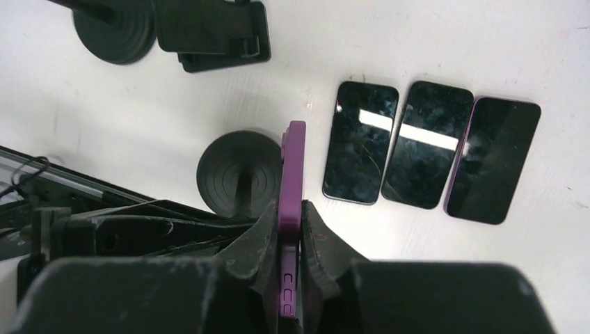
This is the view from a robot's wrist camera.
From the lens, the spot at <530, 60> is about 33 cm away.
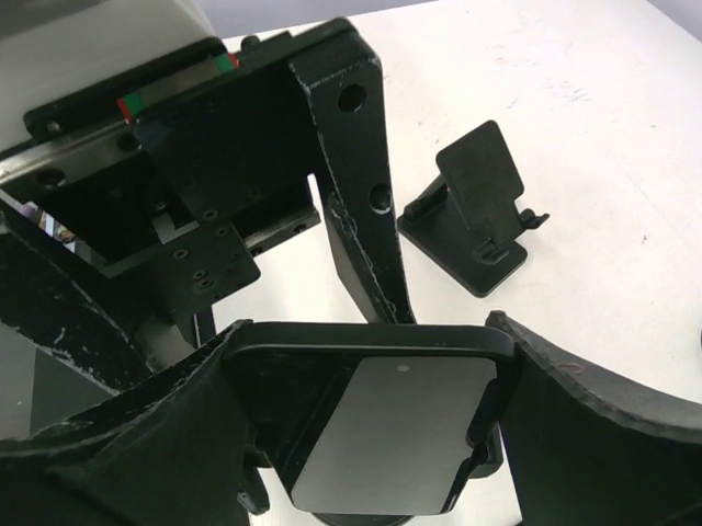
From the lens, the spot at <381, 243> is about 15 cm away.
